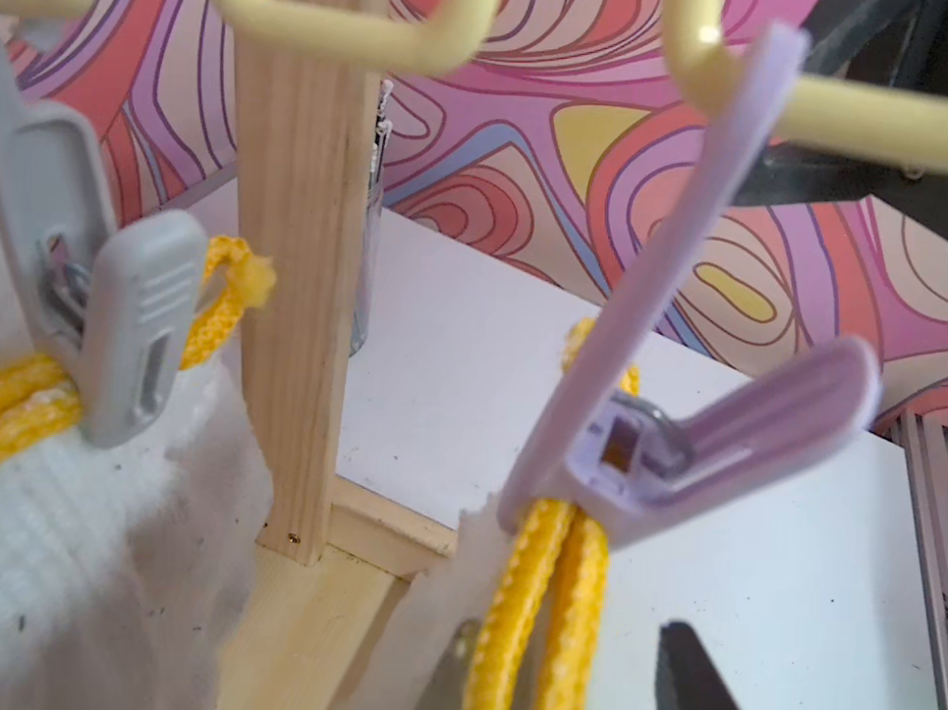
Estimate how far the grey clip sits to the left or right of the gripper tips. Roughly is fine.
Left: 7 centimeters.
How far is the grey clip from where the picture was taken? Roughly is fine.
About 11 centimeters.
